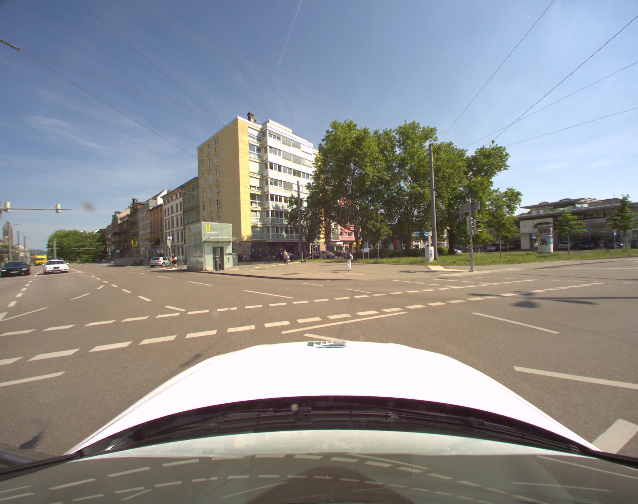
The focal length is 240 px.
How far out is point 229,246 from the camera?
2252 centimetres

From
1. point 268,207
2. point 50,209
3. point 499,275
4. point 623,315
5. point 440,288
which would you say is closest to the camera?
point 623,315

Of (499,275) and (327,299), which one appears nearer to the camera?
(327,299)

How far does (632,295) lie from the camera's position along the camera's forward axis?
21.1 ft

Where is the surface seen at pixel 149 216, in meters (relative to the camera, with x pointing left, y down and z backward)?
(51.49, -9.86, -70.71)

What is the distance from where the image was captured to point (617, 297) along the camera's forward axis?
245 inches

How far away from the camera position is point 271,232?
40336 mm

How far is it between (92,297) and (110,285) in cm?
397

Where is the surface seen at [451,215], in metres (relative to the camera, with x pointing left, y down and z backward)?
(-20.56, -5.63, -38.36)

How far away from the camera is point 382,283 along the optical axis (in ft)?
34.5

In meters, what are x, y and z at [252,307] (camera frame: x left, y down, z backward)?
(1.93, 1.52, -6.50)

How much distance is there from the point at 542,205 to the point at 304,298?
71.3m

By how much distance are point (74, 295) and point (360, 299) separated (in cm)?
1153

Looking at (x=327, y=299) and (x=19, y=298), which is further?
(x=19, y=298)

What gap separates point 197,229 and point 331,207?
19.8 m

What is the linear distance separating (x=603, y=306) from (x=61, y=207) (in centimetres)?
3376

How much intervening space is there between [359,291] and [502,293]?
4.34 meters

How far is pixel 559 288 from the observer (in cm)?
791

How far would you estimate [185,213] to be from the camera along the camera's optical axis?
52.8 meters

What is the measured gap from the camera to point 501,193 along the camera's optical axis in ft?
118

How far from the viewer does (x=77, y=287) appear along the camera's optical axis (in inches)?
488

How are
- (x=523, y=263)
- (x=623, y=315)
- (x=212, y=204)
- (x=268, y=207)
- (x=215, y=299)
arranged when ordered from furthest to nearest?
1. (x=212, y=204)
2. (x=268, y=207)
3. (x=523, y=263)
4. (x=215, y=299)
5. (x=623, y=315)

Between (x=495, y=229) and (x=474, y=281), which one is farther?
(x=495, y=229)
